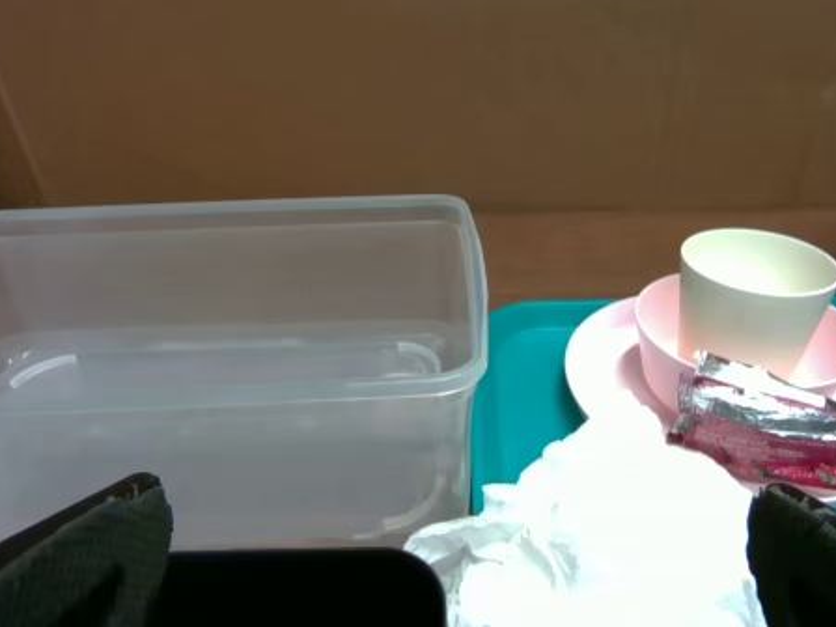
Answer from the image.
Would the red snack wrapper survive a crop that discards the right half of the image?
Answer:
no
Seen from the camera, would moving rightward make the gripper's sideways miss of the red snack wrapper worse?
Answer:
no
